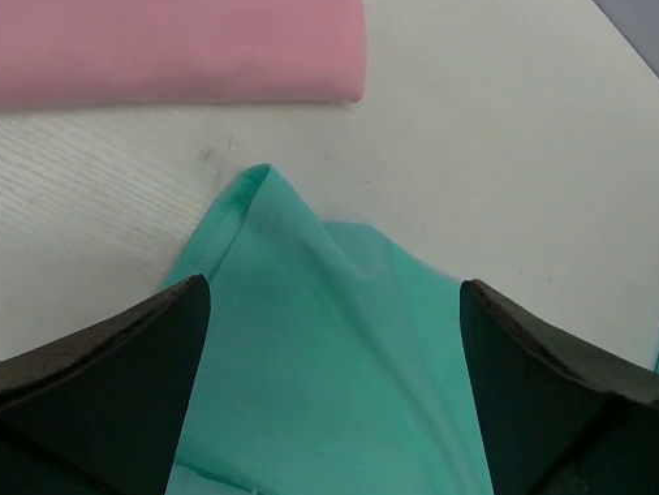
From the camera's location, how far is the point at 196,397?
0.776 feet

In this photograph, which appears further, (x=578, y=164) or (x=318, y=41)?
(x=578, y=164)

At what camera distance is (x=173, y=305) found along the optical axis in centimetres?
12.2

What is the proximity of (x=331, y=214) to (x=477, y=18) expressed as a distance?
15.5 cm

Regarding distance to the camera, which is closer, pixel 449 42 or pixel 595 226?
pixel 449 42

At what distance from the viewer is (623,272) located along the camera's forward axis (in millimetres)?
367

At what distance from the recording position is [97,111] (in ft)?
0.713

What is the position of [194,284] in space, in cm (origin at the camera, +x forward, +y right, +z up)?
(13.9, -3.6, -1.0)

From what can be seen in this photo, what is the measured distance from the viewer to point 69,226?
0.704ft

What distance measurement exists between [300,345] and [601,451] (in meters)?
0.202

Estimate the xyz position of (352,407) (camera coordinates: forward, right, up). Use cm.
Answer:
(27.0, 1.2, -8.3)

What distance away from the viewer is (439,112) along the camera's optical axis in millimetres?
292

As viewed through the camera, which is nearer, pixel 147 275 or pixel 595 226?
pixel 147 275

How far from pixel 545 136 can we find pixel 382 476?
233 mm

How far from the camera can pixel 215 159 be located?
0.784ft

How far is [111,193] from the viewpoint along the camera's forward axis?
22.1 cm

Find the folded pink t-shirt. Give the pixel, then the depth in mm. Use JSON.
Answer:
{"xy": [134, 0], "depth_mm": 195}

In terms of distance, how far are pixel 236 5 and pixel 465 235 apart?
0.177 meters
